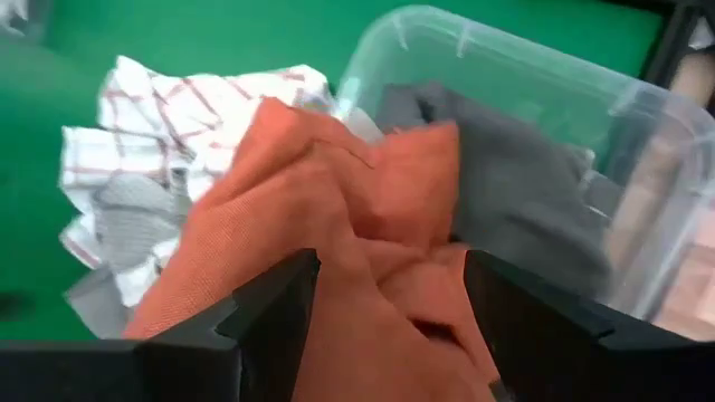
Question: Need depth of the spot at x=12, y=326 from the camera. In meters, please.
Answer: Around 0.464 m.

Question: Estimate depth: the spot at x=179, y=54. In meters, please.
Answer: It's about 0.403 m away.

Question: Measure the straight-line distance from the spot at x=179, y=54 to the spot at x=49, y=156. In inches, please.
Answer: roughly 8.7 in

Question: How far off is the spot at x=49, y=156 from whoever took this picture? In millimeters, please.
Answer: About 447 mm from the camera.

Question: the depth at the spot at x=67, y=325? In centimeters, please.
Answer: It's about 44.3 cm away.

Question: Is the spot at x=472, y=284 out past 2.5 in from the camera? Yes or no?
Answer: Yes.

